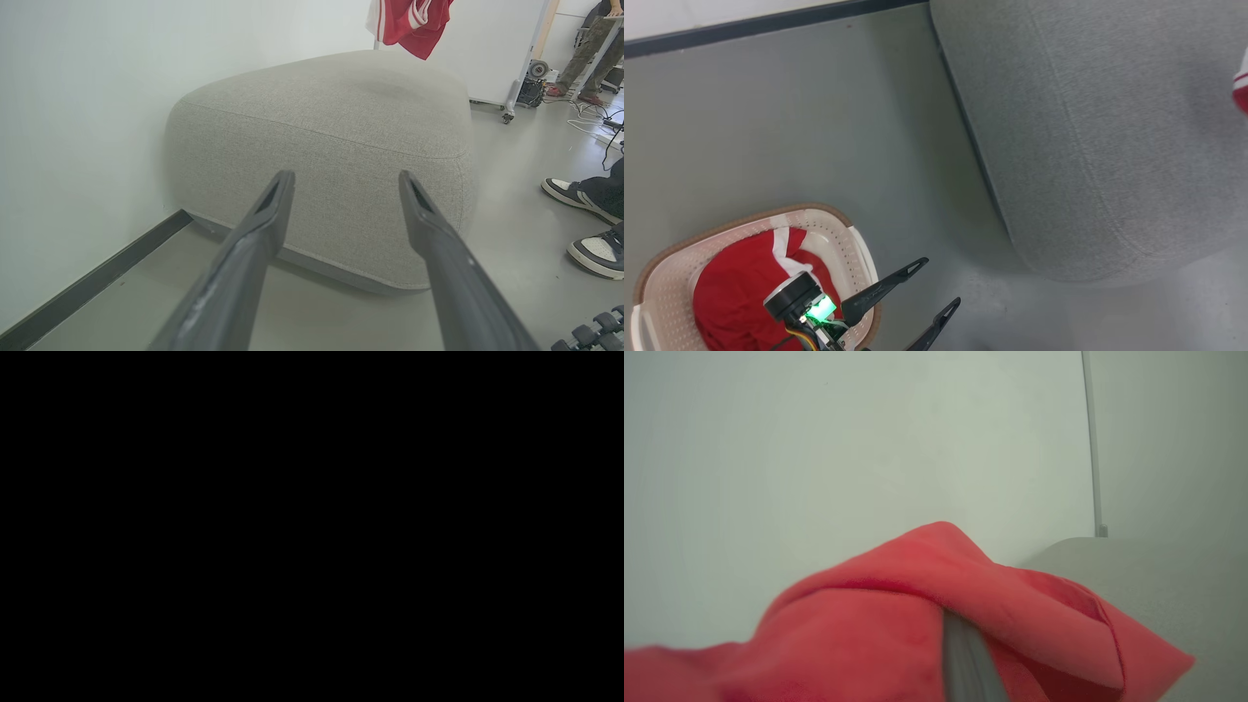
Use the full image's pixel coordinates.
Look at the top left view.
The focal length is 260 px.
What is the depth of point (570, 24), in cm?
263.9
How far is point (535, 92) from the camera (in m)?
1.902
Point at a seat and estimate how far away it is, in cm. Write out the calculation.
Position in the image: (332, 109)
Endpoints: (182, 97), (474, 205)
Span in the image = √((474 − 182)² + (205 − 97)²) = 311 px
Real span ≈ 52.8 cm
Depth = focal length × real span / span in the image = 260 × 52.8 / 311 = 44.1 cm
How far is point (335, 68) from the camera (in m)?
0.637
